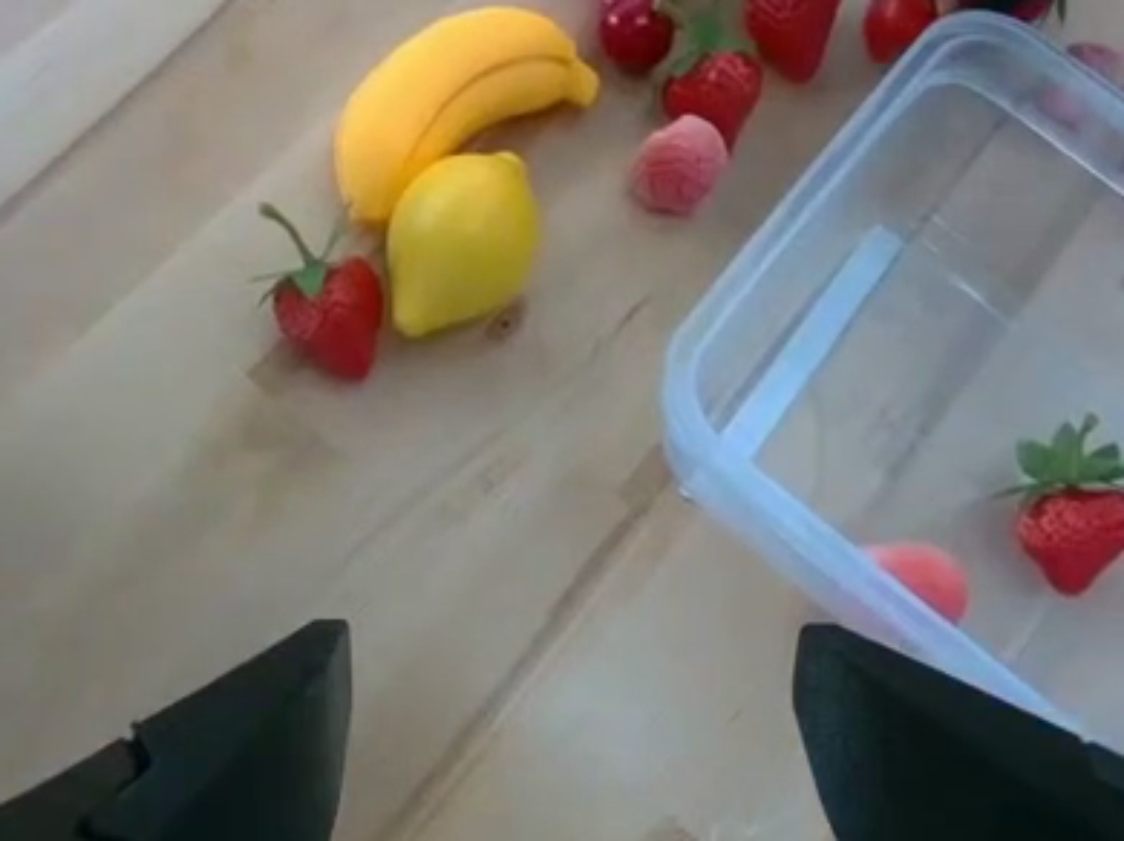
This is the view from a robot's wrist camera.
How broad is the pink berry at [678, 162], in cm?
~3.2 centimeters

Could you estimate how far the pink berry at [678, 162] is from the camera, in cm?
~29.4 centimeters

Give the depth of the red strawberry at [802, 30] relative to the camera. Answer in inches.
~12.5 inches

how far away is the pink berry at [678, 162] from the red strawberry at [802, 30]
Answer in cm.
~7.5 centimeters

